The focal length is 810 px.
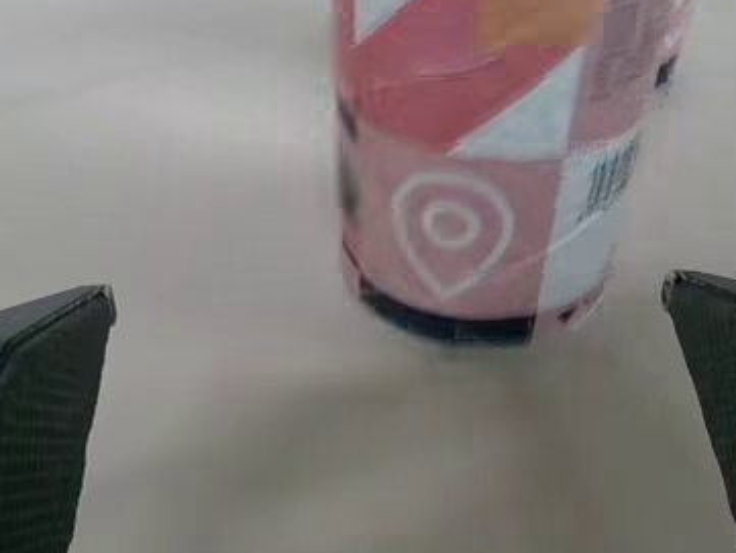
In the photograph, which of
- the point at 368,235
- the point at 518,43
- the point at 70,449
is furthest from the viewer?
the point at 368,235

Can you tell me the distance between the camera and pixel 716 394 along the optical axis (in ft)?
0.310

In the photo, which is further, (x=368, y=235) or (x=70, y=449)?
(x=368, y=235)

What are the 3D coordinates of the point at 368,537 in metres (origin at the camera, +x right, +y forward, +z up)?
(0.000, 0.134, -0.043)

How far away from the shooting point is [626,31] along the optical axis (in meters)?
0.126

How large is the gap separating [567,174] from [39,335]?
94 millimetres

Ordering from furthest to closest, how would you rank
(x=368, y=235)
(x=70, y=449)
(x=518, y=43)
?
1. (x=368, y=235)
2. (x=518, y=43)
3. (x=70, y=449)

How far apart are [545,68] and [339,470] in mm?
78

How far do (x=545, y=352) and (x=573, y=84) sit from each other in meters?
0.064

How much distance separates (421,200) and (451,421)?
43 mm

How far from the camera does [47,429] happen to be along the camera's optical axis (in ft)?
0.261

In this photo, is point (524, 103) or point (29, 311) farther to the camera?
point (524, 103)

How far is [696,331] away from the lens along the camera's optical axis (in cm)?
10.0

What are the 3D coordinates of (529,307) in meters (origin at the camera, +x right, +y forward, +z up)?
(0.032, 0.162, -0.006)

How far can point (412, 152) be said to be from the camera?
0.142m

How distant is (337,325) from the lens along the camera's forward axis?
0.178 metres

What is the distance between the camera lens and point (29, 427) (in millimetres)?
75

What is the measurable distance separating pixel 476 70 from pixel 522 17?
0.011 meters

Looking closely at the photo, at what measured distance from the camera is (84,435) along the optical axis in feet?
0.302

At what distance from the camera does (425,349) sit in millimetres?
173

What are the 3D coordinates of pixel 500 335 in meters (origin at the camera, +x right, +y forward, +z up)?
(0.027, 0.167, -0.012)

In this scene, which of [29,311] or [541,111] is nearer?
[29,311]
